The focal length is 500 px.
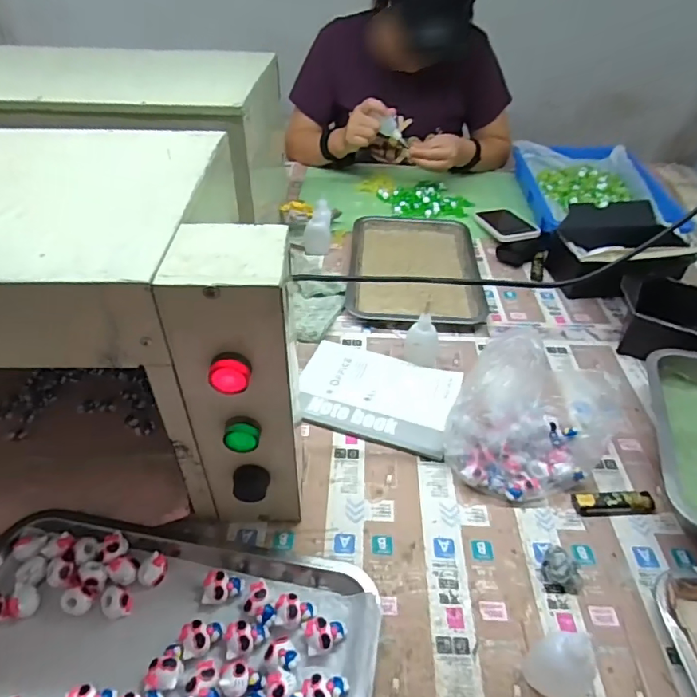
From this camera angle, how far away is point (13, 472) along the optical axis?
1.687ft

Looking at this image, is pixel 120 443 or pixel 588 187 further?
pixel 588 187

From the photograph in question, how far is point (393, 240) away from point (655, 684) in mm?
693

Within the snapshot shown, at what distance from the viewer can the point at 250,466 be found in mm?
435

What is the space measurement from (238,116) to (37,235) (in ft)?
1.072

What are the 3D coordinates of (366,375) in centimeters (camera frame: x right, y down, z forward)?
(2.3, 3.4, 64.0)

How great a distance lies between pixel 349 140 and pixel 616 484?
29.40 inches

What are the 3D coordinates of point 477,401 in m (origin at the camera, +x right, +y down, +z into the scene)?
(0.139, 0.057, 0.538)

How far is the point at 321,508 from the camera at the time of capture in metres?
0.506

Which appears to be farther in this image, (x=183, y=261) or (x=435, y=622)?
(x=435, y=622)

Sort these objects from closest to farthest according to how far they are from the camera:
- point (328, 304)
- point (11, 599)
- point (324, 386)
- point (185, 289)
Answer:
point (185, 289) → point (11, 599) → point (324, 386) → point (328, 304)

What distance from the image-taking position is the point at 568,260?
74.1cm

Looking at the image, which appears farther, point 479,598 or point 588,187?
point 588,187

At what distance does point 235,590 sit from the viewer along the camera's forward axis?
43.0 centimetres

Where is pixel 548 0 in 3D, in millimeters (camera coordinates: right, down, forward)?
(800, -1394, 1993)

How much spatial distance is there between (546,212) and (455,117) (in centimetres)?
33.3

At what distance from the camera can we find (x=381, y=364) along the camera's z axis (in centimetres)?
65.5

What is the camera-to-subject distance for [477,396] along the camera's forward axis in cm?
53.7

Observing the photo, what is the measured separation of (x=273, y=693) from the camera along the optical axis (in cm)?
36.5

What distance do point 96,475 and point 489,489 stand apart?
405mm

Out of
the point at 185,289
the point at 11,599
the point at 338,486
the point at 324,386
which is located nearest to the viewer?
the point at 185,289

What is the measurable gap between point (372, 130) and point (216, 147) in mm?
522

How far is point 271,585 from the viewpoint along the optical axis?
438 millimetres
